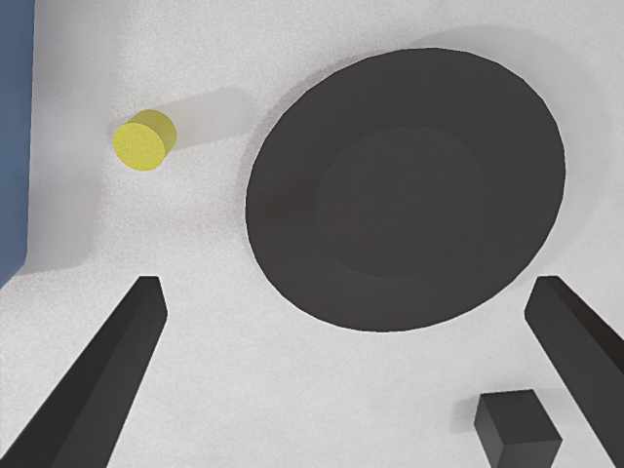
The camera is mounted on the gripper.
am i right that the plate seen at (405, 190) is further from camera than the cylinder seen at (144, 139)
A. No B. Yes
B
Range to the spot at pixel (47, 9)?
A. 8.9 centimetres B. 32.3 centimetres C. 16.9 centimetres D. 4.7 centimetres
C
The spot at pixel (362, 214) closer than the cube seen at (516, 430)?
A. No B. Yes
B
